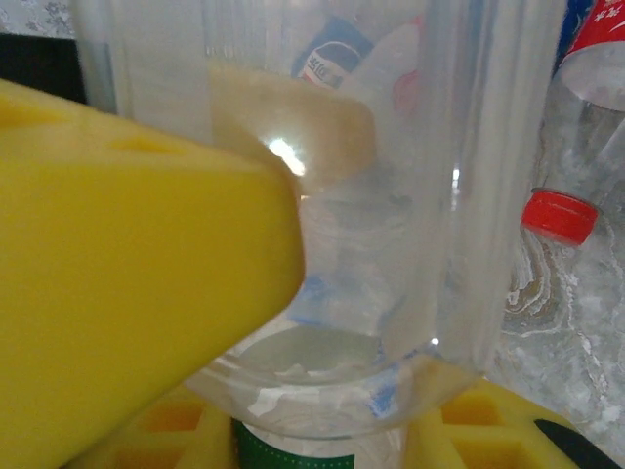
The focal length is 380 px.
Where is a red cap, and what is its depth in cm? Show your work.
Position in the image: (557, 215)
Edges: (552, 239), (567, 194)
Apparent size = √((567 - 552)² + (239 - 194)²) = 47 px
True size ≈ 2.2 cm
Distance = focal length · true size / apparent size = 380 · 2.2 / 47 = 17.8 cm
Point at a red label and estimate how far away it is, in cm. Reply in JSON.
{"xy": [604, 26], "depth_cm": 17.2}
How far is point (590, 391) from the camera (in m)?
0.19
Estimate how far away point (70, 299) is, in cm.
3.0
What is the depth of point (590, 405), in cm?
18.6
